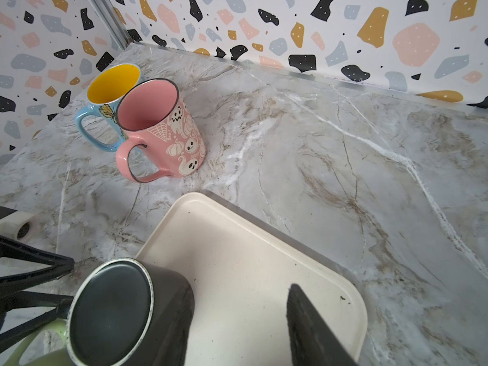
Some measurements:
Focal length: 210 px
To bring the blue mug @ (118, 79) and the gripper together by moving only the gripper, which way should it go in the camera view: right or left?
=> left
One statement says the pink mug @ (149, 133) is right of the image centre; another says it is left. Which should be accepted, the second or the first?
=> the second
